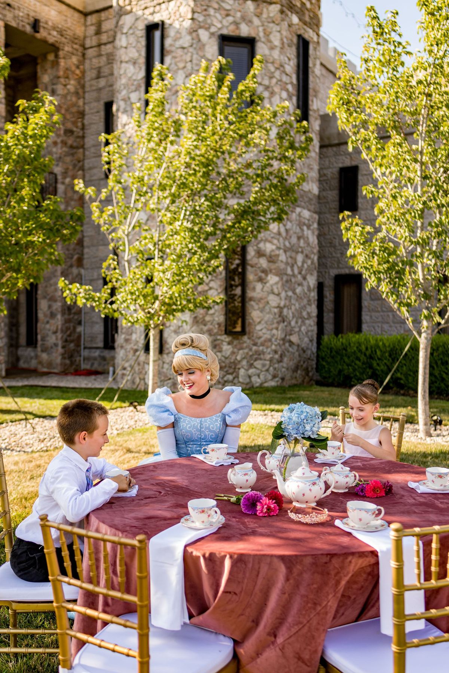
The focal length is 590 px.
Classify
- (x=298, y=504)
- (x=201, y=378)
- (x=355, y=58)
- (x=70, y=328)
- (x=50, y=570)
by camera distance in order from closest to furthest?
(x=50, y=570) < (x=298, y=504) < (x=201, y=378) < (x=70, y=328) < (x=355, y=58)

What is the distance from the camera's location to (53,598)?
2.14 meters

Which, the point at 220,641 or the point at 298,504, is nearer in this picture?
the point at 220,641

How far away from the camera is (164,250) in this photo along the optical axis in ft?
28.8

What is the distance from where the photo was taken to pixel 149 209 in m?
8.40

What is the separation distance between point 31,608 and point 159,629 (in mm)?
705

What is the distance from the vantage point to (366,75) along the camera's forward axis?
8047 mm

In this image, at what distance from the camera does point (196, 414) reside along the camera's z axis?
4.05 meters

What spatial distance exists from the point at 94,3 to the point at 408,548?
17779 mm

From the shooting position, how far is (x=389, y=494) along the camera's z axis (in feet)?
9.02

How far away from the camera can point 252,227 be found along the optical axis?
30.6 ft

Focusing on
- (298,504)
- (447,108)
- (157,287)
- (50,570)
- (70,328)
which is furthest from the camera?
(70,328)

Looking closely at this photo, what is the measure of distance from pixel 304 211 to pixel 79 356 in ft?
24.6

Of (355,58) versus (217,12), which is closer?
(217,12)

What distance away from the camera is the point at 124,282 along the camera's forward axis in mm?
8578

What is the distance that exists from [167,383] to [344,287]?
18.6 ft

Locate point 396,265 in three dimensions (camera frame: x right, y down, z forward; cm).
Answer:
(225, -93, 768)

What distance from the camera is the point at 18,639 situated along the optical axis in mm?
3262

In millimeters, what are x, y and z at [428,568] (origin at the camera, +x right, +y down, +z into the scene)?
(773, 882, 2225)

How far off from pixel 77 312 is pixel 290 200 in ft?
29.0

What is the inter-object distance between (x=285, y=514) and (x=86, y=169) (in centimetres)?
1556

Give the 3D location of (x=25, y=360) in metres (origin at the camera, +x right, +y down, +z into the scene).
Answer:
(-5.96, 0.71, 17.55)

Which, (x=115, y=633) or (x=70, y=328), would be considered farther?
(x=70, y=328)
